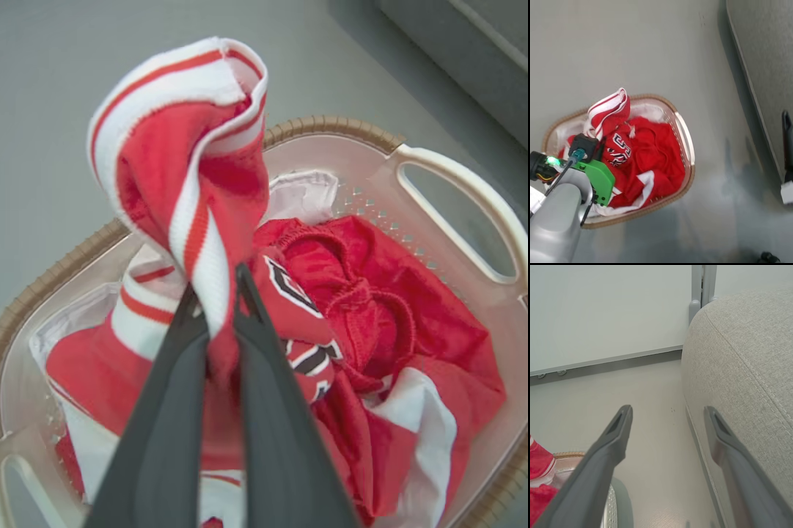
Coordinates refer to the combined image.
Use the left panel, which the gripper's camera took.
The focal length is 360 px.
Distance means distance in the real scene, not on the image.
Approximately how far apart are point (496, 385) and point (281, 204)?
183 mm

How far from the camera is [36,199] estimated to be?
0.336 m

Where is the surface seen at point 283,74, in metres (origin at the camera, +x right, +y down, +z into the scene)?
(0.025, -0.230, 0.430)

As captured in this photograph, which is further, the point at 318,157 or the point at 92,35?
the point at 92,35

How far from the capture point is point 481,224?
0.422 meters

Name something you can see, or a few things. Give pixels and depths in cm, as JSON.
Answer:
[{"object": "red shorts", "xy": [364, 308], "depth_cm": 25.6}, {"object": "red jersey", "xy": [181, 146], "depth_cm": 9.0}, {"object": "white liner sheet", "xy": [302, 193], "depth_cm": 28.7}]

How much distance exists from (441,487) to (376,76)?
439mm

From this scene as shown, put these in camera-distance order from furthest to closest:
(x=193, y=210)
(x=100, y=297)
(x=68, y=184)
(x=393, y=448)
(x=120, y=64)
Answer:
(x=120, y=64) > (x=68, y=184) > (x=100, y=297) > (x=393, y=448) > (x=193, y=210)

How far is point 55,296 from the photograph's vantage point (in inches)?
7.52

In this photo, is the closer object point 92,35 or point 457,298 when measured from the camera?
point 457,298

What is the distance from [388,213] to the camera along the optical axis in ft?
0.894

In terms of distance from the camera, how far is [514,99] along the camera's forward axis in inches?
14.08

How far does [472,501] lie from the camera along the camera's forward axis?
196mm

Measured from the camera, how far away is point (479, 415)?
217 mm

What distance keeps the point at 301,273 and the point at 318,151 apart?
0.087 m

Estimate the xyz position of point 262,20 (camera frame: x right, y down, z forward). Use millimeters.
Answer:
(-1, -314, 448)

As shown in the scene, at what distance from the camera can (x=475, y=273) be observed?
24.6 cm

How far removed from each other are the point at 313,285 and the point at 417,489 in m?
0.127
